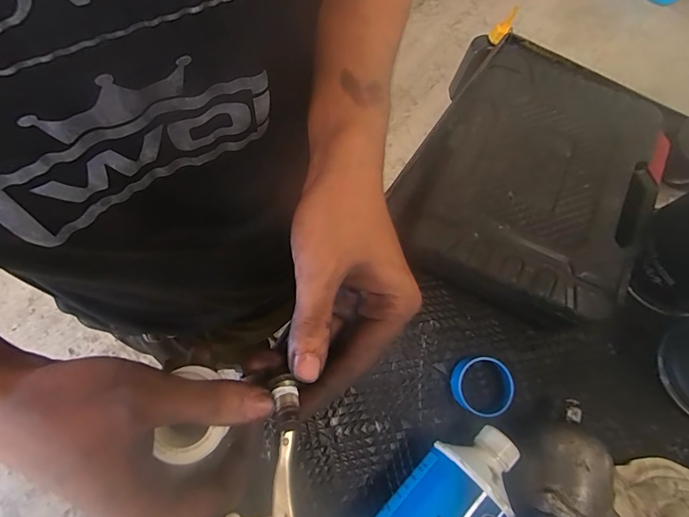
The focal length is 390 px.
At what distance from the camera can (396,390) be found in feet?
1.10

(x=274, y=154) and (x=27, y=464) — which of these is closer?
(x=27, y=464)

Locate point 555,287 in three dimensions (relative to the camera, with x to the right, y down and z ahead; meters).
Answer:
(0.173, 0.024, 0.315)

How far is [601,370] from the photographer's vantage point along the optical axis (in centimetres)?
35.6

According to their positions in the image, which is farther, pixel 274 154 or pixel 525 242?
pixel 525 242

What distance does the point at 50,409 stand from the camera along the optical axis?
0.553 feet

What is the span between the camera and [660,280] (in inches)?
13.61

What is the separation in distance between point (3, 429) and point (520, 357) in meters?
0.36

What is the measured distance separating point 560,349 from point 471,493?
0.17 m

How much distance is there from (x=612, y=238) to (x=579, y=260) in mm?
39

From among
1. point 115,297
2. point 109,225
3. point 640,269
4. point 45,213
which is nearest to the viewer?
point 45,213

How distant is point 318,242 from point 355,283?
31 mm

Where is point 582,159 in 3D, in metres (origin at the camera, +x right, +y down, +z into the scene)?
(0.220, -0.091, 0.355)

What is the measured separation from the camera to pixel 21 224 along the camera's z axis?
0.635ft

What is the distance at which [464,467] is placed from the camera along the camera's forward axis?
26.8cm

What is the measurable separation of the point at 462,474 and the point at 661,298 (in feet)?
0.83

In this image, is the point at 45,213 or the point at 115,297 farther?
the point at 115,297

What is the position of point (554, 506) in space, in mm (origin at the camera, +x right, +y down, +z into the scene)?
(143, 169, 262)

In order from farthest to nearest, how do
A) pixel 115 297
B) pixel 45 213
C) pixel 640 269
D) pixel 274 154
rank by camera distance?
pixel 640 269 > pixel 115 297 > pixel 274 154 > pixel 45 213

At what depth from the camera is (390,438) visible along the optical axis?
0.33 meters

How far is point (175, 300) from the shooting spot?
13.22 inches

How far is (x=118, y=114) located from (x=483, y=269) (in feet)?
0.91

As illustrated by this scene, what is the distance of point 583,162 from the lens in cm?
35.4
